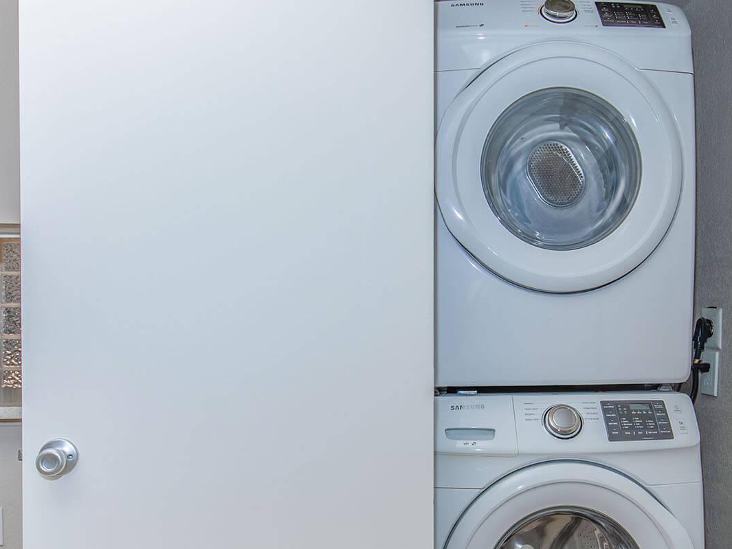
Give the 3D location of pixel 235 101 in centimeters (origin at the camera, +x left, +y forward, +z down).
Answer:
(22, 143, -30)

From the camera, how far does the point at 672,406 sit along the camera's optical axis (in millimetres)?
1714

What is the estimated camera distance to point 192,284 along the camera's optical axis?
141 centimetres

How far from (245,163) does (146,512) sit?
63cm

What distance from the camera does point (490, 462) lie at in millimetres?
1642

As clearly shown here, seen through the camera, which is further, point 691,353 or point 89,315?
point 691,353

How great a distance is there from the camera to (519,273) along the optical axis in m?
1.70

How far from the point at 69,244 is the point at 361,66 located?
0.59 m

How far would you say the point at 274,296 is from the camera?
1.42 metres

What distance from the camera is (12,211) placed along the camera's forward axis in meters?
2.56

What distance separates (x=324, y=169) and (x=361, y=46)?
23 centimetres

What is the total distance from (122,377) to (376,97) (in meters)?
0.66

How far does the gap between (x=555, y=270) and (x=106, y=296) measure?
3.01 ft

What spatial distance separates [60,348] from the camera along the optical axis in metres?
1.38

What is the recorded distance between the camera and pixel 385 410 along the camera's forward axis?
142 centimetres

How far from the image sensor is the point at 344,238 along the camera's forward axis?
1428mm

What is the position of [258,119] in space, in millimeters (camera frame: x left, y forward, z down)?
(183, 1433, -269)

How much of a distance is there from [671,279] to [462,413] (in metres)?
0.57

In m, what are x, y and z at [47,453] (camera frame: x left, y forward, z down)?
(0.53, 1.35, 0.30)

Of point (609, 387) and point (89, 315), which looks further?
point (609, 387)

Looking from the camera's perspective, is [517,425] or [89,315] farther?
[517,425]
